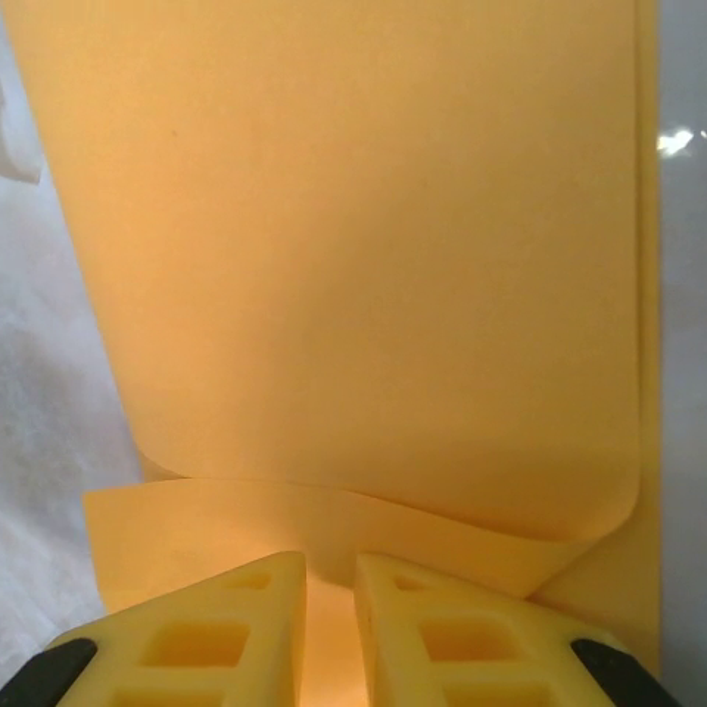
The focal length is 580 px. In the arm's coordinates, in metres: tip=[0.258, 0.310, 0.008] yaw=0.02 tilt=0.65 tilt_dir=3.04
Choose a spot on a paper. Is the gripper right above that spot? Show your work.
Paper: pixel (364, 265)
Going straight down, the gripper lands at: (341, 574)
Offset right in the picture ≈ 0.005 m
Offset up in the picture ≈ 0.052 m
Picture right, in the arm's axes = (cos(yaw), sin(yaw)) = (cos(0.02), sin(0.02)) = (1.000, 0.020)
Picture up, in the arm's axes = (-sin(yaw), cos(yaw)) = (-0.020, 1.000)
Move = offset right * picture right + offset up * picture up = 0.005 * (1.000, 0.020) + 0.052 * (-0.020, 1.000) = (0.004, 0.052) m
Target = tip + move = (0.258, 0.310) + (0.004, 0.052) = (0.262, 0.362) m
Distance to move = sqrt(0.004^2 + 0.052^2) = 0.052 m
Lined up (within 0.02 m)? 0.052 >= 0.02, so no
